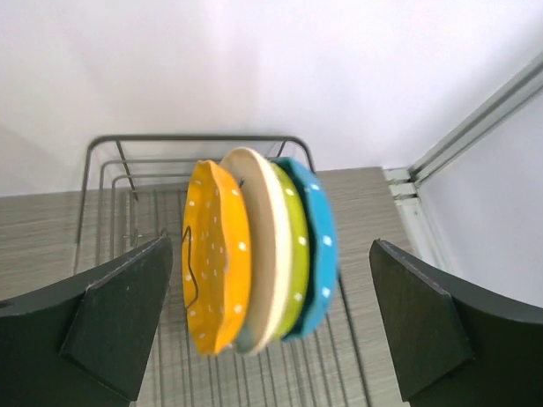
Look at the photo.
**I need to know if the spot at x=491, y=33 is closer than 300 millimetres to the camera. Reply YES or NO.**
NO

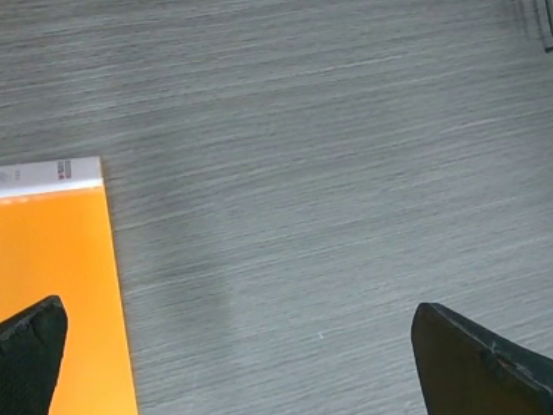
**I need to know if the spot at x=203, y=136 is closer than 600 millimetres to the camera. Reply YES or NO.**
YES

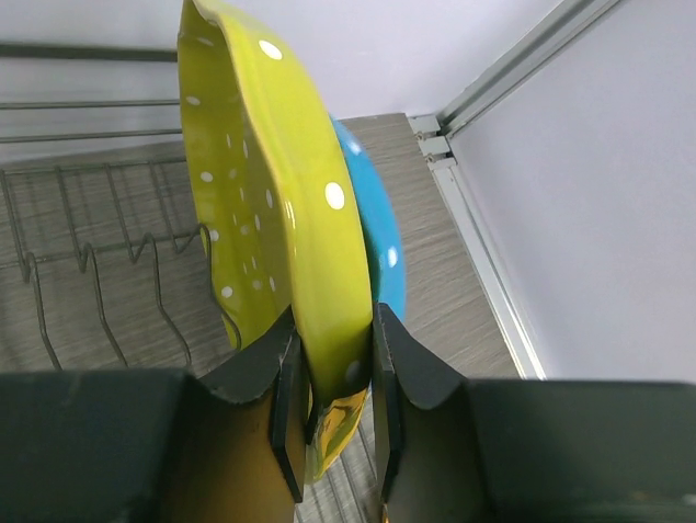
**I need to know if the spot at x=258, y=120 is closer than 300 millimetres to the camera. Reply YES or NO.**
YES

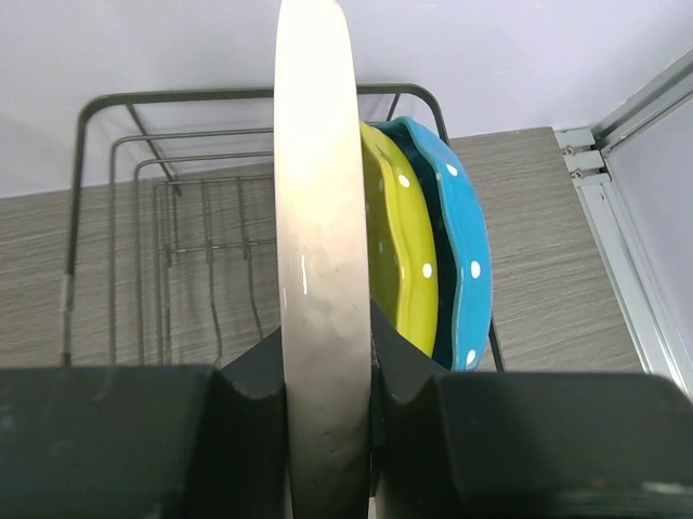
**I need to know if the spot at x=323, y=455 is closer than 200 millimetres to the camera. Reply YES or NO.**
YES

